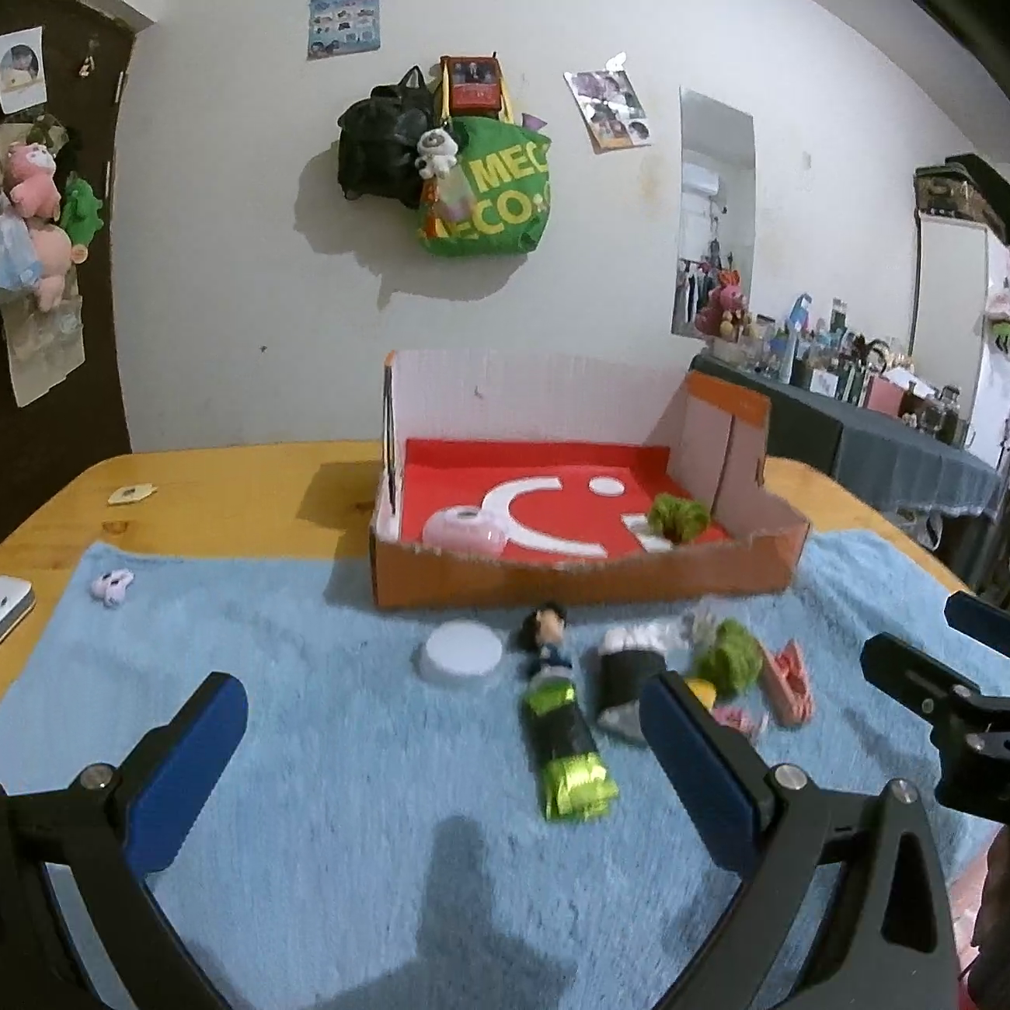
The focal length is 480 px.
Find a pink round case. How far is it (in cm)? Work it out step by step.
Position in the image: (465, 530)
Edges: (424, 526), (502, 533)
Span in pixels = √((502 − 424)² + (533 − 526)²) = 78 px
True span ≈ 4.7 cm
Depth = focal length × true span / span in pixels = 480 × 4.7 / 78 = 28.9 cm
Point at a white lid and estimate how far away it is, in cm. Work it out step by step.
Position in the image: (463, 650)
Edges: (420, 652), (502, 652)
Span in pixels = 502 − 420 = 82 px
True span ≈ 3.8 cm
Depth = focal length × true span / span in pixels = 480 × 3.8 / 82 = 22.2 cm
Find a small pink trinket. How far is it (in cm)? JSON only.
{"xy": [109, 584], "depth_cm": 24.5}
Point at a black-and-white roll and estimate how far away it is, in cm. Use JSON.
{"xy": [627, 667], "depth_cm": 19.5}
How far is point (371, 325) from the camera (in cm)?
122.9
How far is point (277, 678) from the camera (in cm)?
20.8
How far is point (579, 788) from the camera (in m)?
0.153
